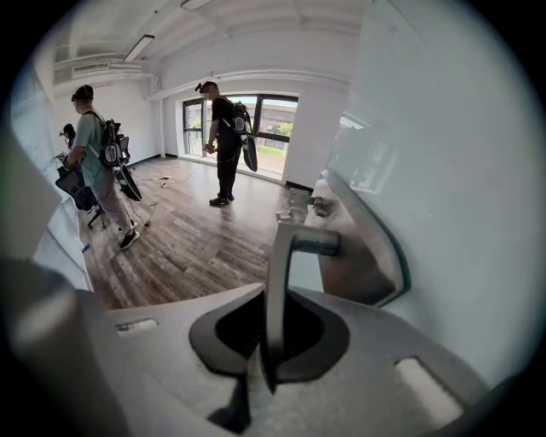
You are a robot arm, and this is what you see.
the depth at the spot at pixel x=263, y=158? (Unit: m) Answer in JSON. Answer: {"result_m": 2.75}
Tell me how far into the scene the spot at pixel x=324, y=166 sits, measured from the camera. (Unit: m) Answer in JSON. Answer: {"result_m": 2.09}
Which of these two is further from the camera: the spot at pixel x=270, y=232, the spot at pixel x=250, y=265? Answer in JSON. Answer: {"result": "spot at pixel x=270, y=232"}
